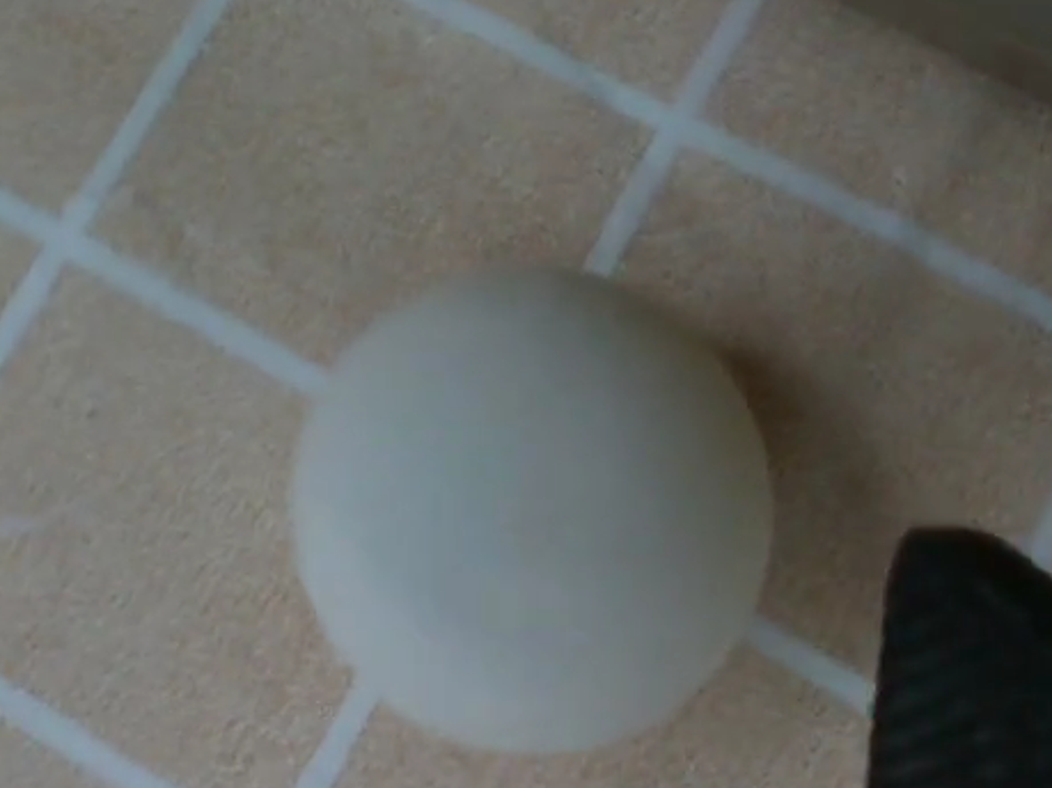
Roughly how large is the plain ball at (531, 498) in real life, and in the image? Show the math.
True span ~ 3.8 cm
Endpoints: (531, 271), (531, 752)
Span in the image = 752 - 271 = 481 px
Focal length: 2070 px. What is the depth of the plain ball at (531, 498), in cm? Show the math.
Depth = focal length * true span / span in the image = 2070 * 3.8 / 481 = 16.4 cm
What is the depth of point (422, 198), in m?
0.205
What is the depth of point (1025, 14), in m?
0.115
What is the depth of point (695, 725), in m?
0.188
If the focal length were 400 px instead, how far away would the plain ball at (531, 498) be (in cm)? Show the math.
Depth = focal length * true span / span in the image = 400 * 3.8 / 481 = 3.2 cm
